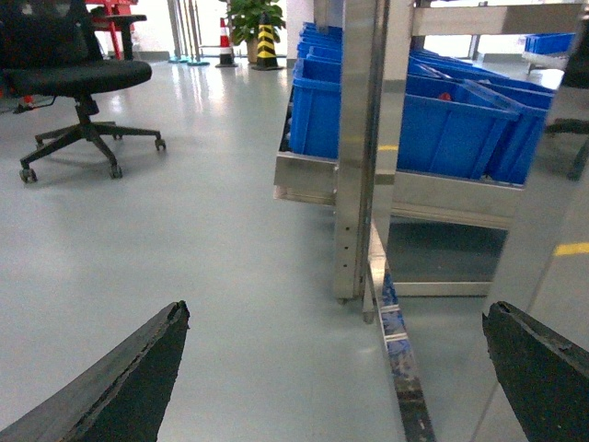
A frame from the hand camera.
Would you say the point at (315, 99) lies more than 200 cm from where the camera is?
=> no
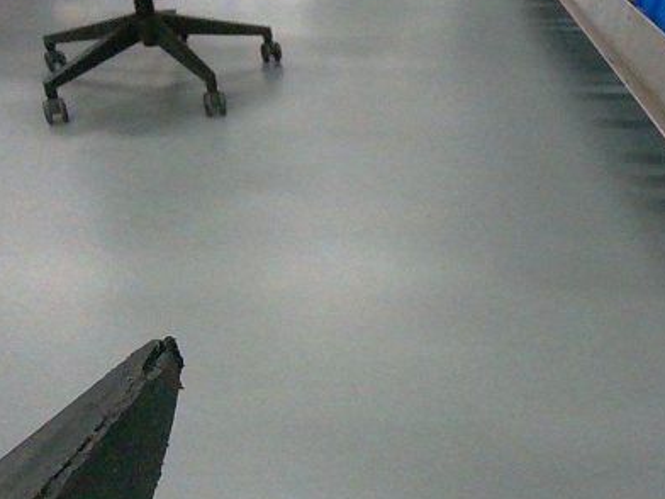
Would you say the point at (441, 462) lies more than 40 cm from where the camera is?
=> yes
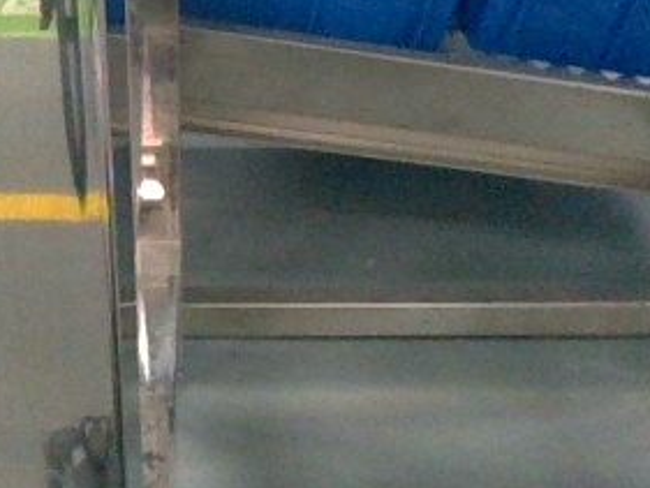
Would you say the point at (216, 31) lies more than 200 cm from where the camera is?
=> no
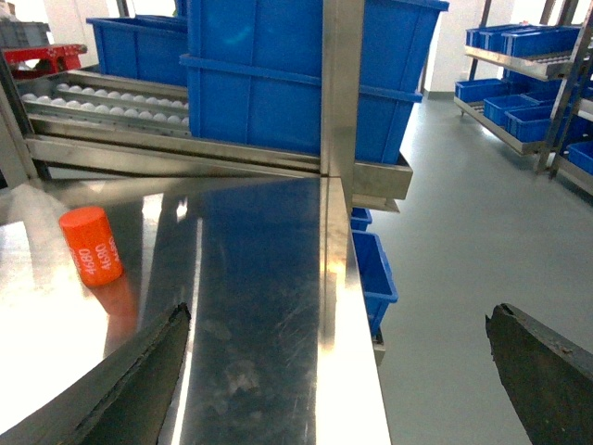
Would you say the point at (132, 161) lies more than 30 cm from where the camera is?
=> yes
